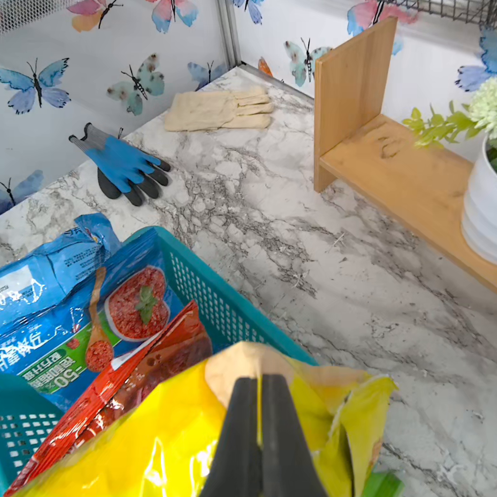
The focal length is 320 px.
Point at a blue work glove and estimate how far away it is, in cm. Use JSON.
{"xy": [132, 170], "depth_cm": 61.8}
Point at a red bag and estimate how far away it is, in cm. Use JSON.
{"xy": [120, 389], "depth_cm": 20.7}
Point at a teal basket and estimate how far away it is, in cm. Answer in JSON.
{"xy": [234, 321], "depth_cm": 36.8}
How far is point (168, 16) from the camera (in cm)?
73.1
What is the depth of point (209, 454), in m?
0.097
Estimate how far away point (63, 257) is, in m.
0.316
